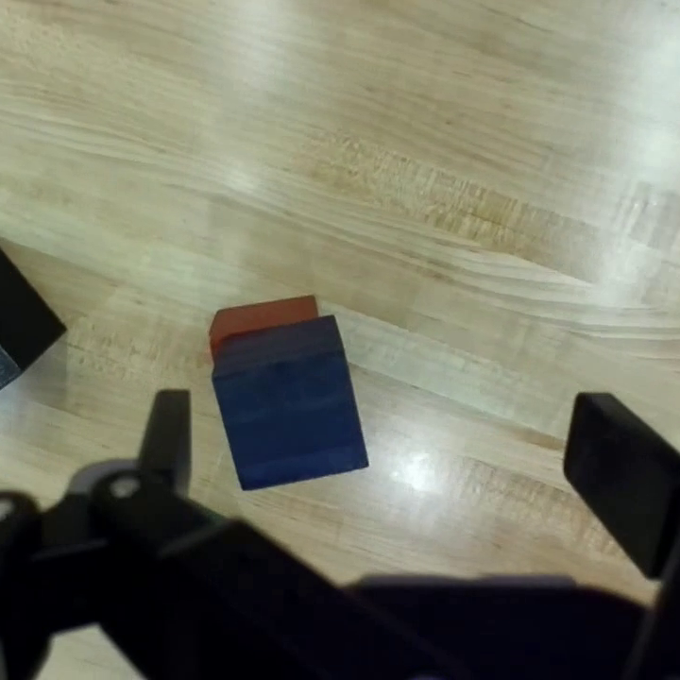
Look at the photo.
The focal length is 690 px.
Hey, how wide's the blue block? Answer in centimetres. Round it. Digits only. -> 5
Say the depth of the red cube. Answer in centimetres. Round it. Digits only. -> 33
